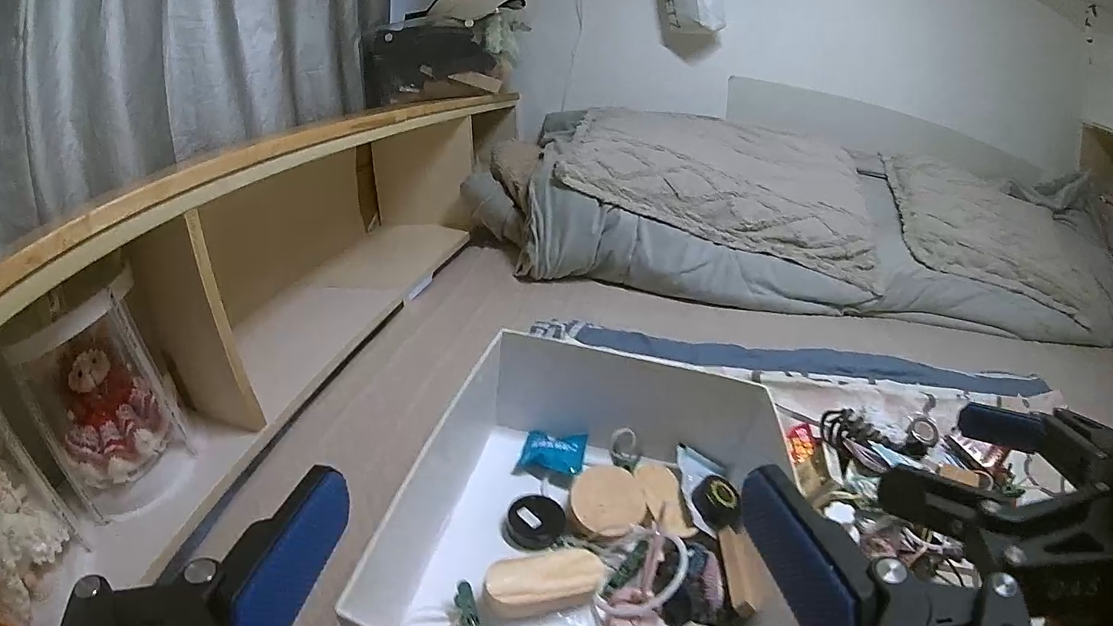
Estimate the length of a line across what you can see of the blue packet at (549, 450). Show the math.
Real span ≈ 6.0 cm
Endpoints: (523, 447), (584, 456)
Span in the image = √((584 - 523)² + (456 - 447)²) = 62 px
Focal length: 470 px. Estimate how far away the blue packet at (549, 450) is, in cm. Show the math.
Distance = focal length · real span / span in the image = 470 · 6.0 / 62 = 45.5 cm
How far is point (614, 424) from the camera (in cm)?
46.2
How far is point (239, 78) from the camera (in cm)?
59.7
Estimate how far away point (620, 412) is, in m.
0.46
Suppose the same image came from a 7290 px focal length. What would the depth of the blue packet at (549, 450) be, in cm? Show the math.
Distance = focal length · real span / span in the image = 7290 · 6.0 / 62 = 705.5 cm
